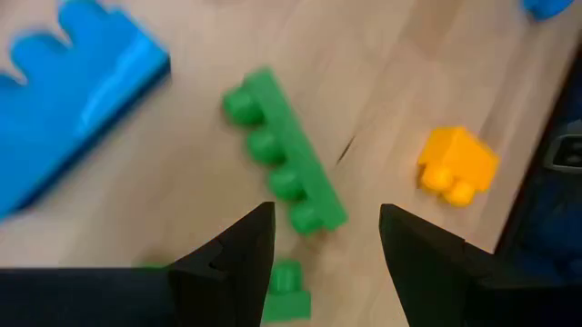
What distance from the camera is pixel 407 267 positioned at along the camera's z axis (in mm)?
83

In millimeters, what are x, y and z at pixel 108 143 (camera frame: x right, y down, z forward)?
(-121, -15, 191)

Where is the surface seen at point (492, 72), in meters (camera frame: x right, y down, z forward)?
(0.219, -0.104, 0.321)

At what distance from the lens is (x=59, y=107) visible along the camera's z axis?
0.159 m

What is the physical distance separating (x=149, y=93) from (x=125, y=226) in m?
0.092

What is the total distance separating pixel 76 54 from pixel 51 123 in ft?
0.135

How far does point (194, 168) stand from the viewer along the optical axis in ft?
0.693

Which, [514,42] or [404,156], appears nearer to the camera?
[404,156]

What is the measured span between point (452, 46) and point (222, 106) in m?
0.242

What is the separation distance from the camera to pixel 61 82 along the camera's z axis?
160mm

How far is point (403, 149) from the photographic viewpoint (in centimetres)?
28.0

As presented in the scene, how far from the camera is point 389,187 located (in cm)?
27.6

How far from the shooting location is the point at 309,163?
20.8 cm

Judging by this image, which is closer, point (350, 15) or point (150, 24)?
point (150, 24)

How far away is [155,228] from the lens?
20.4 centimetres

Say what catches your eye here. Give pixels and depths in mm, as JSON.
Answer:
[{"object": "long green block", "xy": [283, 173], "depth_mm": 208}, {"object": "blue block", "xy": [74, 91], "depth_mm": 161}, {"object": "small green block", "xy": [286, 290], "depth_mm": 213}]

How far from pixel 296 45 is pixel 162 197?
0.508ft

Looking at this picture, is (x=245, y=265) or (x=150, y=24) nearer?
(x=245, y=265)
